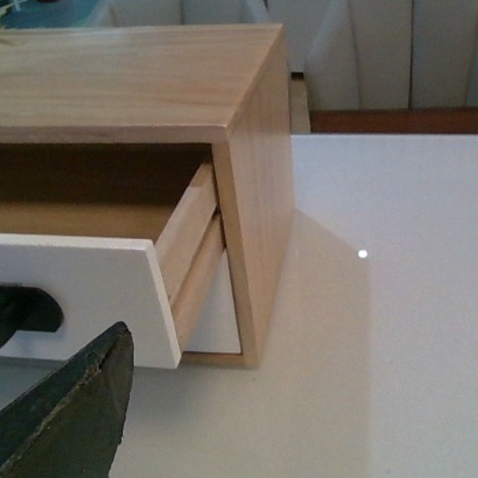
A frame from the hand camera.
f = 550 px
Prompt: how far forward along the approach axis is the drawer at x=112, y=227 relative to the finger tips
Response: About 26.0 centimeters along the axis.

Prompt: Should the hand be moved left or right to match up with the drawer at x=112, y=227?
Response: Left, as far as I can tell.

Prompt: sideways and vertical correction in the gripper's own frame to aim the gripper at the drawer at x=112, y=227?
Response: Move 15.2 centimeters to the left and 12.8 centimeters down.

